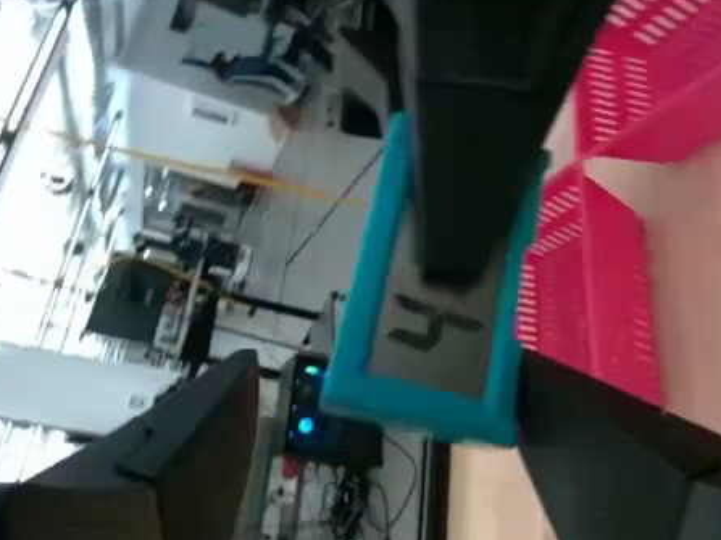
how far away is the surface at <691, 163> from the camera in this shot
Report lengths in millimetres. about 308 millimetres
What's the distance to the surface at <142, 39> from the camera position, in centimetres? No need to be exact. about 470 centimetres
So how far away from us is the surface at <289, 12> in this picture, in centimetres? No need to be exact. about 443 centimetres
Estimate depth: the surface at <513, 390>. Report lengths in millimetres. about 95 millimetres
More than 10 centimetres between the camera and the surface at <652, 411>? nope
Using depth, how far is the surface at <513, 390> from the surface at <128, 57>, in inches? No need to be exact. about 216 inches
